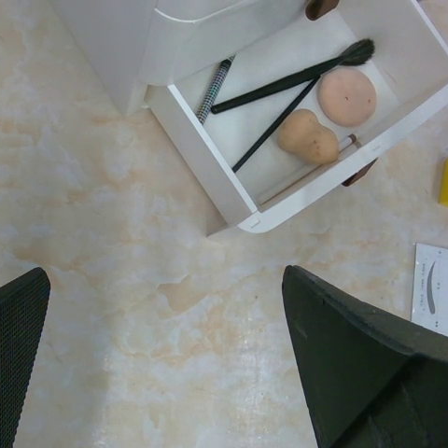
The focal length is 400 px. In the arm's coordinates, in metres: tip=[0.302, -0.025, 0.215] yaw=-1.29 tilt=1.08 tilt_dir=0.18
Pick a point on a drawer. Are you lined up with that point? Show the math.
Drawer: at (415, 72)
Going straight down, the gripper lands at: (121, 292)
Offset right in the image ≈ 0.268 m
Offset up in the image ≈ 0.207 m
Image right, in the arm's axes = (cos(yaw), sin(yaw)) = (cos(-1.29), sin(-1.29)) = (0.277, -0.961)
Image up, in the arm's axes = (-sin(yaw), cos(yaw)) = (0.961, 0.277)
Move = offset right × image right + offset up × image up = 0.268 × (0.277, -0.961) + 0.207 × (0.961, 0.277) = (0.273, -0.200) m
Target = tip + move = (0.302, -0.025) + (0.273, -0.200) = (0.575, -0.225) m
Length of the move = √(0.273² + (-0.200)²) = 0.338 m
Lined up (within 0.02 m)? 0.338 ≥ 0.02, so no
